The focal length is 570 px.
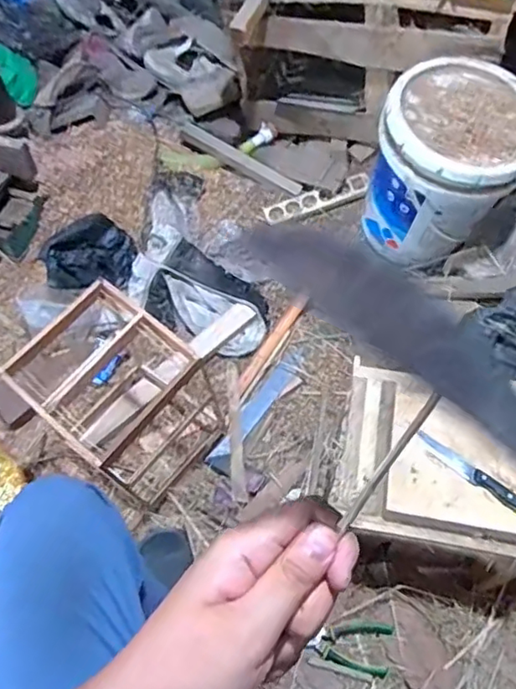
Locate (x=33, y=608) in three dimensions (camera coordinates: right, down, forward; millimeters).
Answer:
(-222, 261, 552)

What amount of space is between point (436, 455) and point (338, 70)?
4.021 ft

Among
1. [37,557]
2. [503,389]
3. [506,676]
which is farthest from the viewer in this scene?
[506,676]

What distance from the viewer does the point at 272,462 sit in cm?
110.7

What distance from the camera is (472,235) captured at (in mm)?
1308

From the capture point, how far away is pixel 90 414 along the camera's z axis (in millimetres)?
1126

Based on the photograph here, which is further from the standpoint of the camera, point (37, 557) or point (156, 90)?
point (156, 90)

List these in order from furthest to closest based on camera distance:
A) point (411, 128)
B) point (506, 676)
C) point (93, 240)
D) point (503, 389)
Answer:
1. point (93, 240)
2. point (411, 128)
3. point (506, 676)
4. point (503, 389)

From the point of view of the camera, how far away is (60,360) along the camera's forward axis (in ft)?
4.019

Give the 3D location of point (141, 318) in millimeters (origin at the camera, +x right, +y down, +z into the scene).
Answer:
(-175, -38, 865)

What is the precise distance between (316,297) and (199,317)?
1.047 m

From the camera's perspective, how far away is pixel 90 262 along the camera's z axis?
3.993 feet

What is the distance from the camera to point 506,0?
1120 millimetres

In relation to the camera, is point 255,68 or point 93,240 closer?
point 93,240

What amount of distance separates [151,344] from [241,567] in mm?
972

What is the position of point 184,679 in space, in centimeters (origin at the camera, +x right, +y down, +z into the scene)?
(-3.3, 14.9, 24.5)

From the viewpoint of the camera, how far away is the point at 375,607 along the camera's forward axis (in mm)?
913

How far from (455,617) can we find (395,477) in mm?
309

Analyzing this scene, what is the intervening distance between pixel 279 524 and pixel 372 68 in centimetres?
131.7

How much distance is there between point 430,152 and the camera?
1.098 meters

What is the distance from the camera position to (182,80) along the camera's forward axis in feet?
5.537

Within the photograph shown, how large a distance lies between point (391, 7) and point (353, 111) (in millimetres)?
279

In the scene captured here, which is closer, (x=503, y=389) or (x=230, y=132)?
(x=503, y=389)
